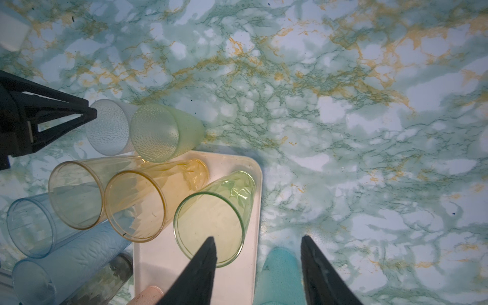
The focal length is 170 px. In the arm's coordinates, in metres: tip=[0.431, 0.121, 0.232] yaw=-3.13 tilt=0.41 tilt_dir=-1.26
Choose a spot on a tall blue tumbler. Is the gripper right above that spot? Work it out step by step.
Tall blue tumbler: at (55, 277)
Spot straight below the gripper: (269, 169)
Offset right in the picture ≈ -0.305 m
Offset up in the picture ≈ -0.135 m
Picture right, in the arm's axes = (cos(yaw), sin(yaw)) = (cos(-3.13), sin(-3.13)) = (-1.000, -0.012)
Picture up, in the arm's axes = (-sin(yaw), cos(yaw)) = (0.012, -1.000)
Move = offset right × picture right + offset up × picture up = -0.305 × (-1.000, -0.012) + (-0.135) × (0.012, -1.000) = (0.303, 0.139) m
Target = tip + move = (0.431, 0.121) + (0.303, 0.139) = (0.734, 0.260) m
Distance to move = √(0.303² + 0.139²) = 0.333 m
Lined up (within 0.02 m)? 0.333 ≥ 0.02, so no
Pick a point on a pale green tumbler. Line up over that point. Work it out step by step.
Pale green tumbler: at (166, 131)
Spot straight below the gripper: (269, 169)
Offset right in the picture ≈ -0.136 m
Offset up in the picture ≈ 0.063 m
Picture right, in the arm's axes = (cos(yaw), sin(yaw)) = (cos(-3.13), sin(-3.13)) = (-1.000, -0.012)
Picture up, in the arm's axes = (-sin(yaw), cos(yaw)) = (0.012, -1.000)
Move = offset right × picture right + offset up × picture up = -0.136 × (-1.000, -0.012) + 0.063 × (0.012, -1.000) = (0.137, -0.061) m
Target = tip + move = (0.431, 0.121) + (0.137, -0.061) = (0.568, 0.060) m
Distance to move = √(0.137² + (-0.061)²) = 0.150 m
Already lined up (within 0.02 m)? 0.150 ≥ 0.02, so no
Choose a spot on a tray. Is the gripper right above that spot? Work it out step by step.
Tray: at (160, 259)
Spot straight below the gripper: (269, 169)
Offset right in the picture ≈ -0.236 m
Offset up in the picture ≈ -0.195 m
Picture right, in the arm's axes = (cos(yaw), sin(yaw)) = (cos(-3.13), sin(-3.13)) = (-1.000, -0.012)
Picture up, in the arm's axes = (-sin(yaw), cos(yaw)) = (0.012, -1.000)
Move = offset right × picture right + offset up × picture up = -0.236 × (-1.000, -0.012) + (-0.195) × (0.012, -1.000) = (0.234, 0.198) m
Target = tip + move = (0.431, 0.121) + (0.234, 0.198) = (0.665, 0.319) m
Distance to move = √(0.234² + 0.198²) = 0.307 m
Lined up (within 0.02 m)? 0.307 ≥ 0.02, so no
